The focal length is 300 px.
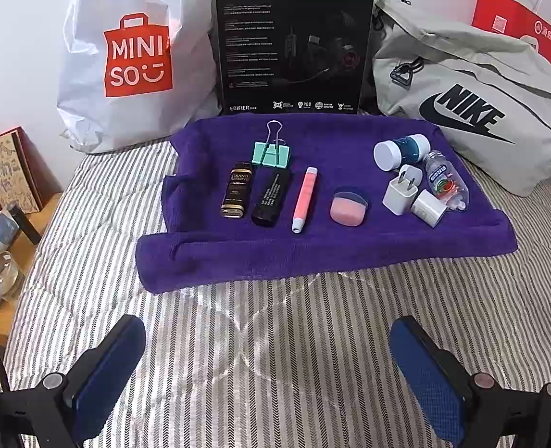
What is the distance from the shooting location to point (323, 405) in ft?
0.596

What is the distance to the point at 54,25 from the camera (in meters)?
0.326

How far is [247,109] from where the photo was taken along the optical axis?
1.394 feet

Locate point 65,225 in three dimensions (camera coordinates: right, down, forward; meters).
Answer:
(-0.253, 0.000, 0.293)

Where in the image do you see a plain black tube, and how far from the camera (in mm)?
(271, 198), 295 mm

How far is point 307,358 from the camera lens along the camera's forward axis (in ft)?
0.680

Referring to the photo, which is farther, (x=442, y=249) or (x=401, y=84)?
(x=401, y=84)

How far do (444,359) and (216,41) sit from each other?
41.9 cm

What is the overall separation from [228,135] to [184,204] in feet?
0.446

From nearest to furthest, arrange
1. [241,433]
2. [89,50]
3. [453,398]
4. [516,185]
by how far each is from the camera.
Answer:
[453,398]
[241,433]
[89,50]
[516,185]

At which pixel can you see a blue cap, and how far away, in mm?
[348,207], 279 mm

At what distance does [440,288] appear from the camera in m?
0.244

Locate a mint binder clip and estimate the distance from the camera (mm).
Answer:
[271, 153], 339 mm

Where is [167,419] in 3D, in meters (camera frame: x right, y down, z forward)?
(-0.079, 0.143, 0.171)

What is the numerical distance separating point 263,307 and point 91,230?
21.4cm

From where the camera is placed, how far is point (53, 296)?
23.3cm

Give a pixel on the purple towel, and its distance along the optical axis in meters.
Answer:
(321,241), 0.233 meters

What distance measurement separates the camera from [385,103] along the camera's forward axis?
41.8cm

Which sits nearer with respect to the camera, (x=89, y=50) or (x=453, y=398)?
(x=453, y=398)

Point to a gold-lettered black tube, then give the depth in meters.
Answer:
(235, 189), 0.306 meters

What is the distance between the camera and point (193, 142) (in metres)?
0.328

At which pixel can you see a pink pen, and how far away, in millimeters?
(304, 198), 288 millimeters

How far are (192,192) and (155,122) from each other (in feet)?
0.482
